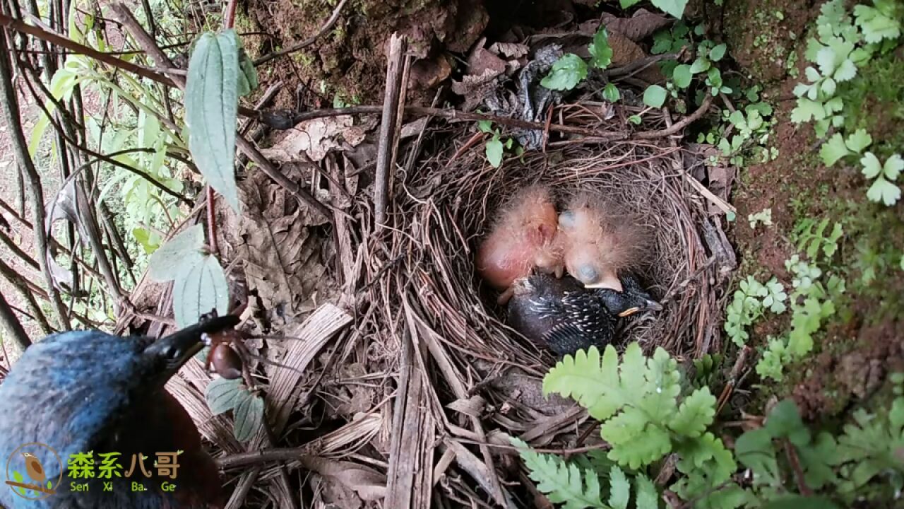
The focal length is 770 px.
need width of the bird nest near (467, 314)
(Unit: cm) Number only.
12.8
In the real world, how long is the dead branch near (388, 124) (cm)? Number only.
6.6
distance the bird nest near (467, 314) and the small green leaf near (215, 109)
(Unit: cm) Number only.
12.4
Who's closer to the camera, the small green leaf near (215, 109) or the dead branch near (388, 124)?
small green leaf
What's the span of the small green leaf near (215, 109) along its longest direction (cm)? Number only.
4.5
